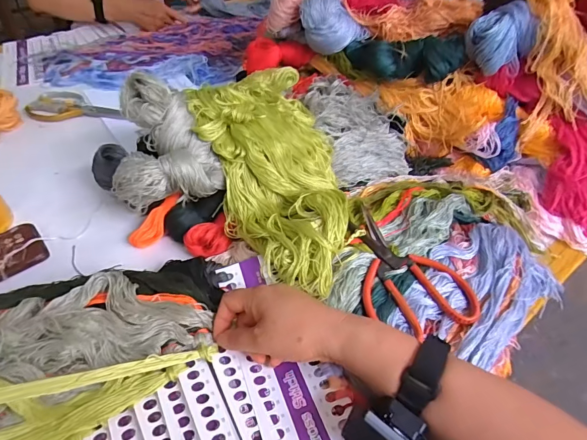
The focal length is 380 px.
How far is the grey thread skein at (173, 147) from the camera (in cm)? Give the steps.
Endpoints: (139, 71), (139, 211)
Physical span ≈ 19.0 cm
Span in the image = 211 - 71 = 140 px
Depth = focal length · physical span / span in the image = 380 · 19.0 / 140 = 51.6 cm
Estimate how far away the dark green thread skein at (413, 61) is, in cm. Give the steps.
Endpoints: (350, 64), (467, 57)
Physical span ≈ 20.1 cm
Span in the image = √((467 - 350)² + (64 - 57)²) = 117 px
Depth = focal length · physical span / span in the image = 380 · 20.1 / 117 = 65.3 cm
